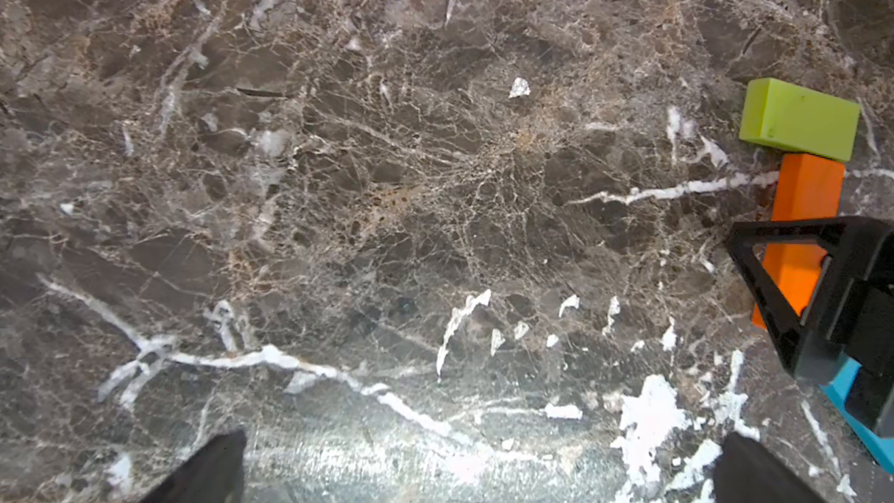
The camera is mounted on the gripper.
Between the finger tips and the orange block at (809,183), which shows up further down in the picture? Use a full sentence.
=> The finger tips are further down in the picture.
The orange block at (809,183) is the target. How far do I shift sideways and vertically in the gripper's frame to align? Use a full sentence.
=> The sideways and vertical offset from the gripper's axis to the orange block at (809,183) is 0.172 meters to the right and 0.028 meters down.
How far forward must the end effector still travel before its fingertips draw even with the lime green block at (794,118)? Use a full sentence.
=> To be level with the lime green block at (794,118), the gripper must still advance 0.180 meters.
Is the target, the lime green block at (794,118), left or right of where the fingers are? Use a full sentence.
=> For alignment with the lime green block at (794,118), the direction of travel is right.
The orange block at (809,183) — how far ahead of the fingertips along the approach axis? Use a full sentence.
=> Only counting the approach direction, the orange block at (809,183) is forward of the fingertip plane by 0.170 meters.
